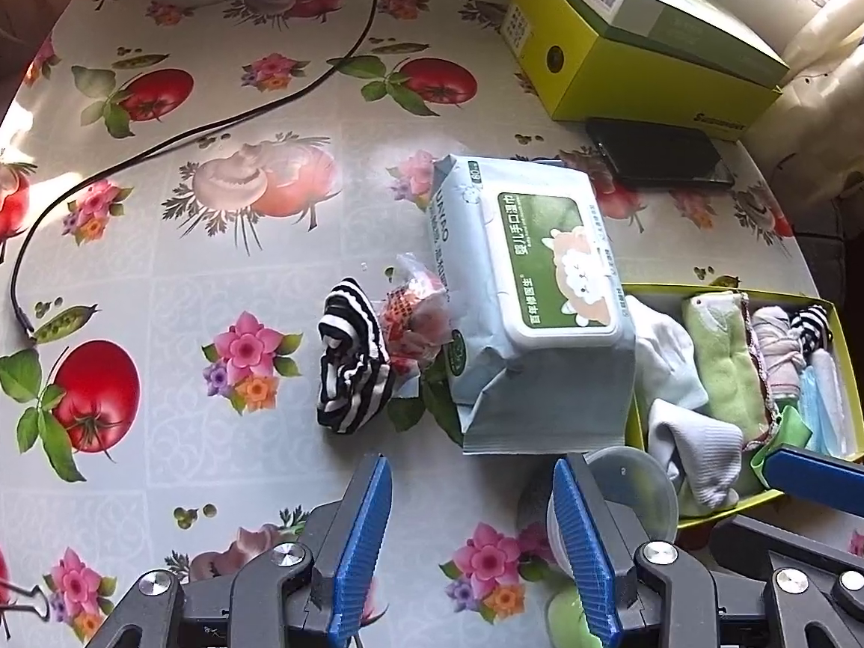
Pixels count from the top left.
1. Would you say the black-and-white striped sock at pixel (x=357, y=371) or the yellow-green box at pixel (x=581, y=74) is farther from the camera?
the yellow-green box
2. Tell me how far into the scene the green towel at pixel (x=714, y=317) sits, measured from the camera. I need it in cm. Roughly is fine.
about 29 centimeters
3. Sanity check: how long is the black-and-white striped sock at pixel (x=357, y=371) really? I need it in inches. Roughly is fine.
about 3 inches
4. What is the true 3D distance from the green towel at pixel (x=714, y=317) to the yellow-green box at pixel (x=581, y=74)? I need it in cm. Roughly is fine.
about 22 centimeters
